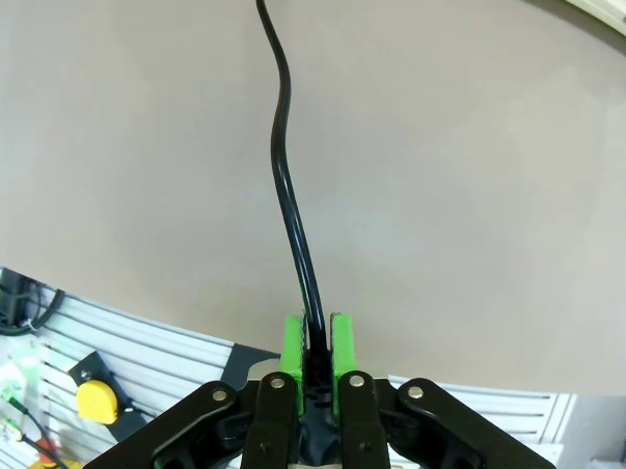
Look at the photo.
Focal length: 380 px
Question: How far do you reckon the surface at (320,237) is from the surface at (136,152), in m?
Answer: 0.179 meters.

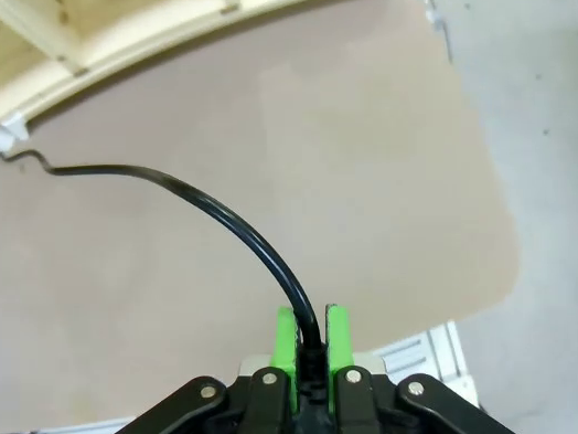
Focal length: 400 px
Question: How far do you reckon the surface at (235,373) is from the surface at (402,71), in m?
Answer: 0.412 meters.

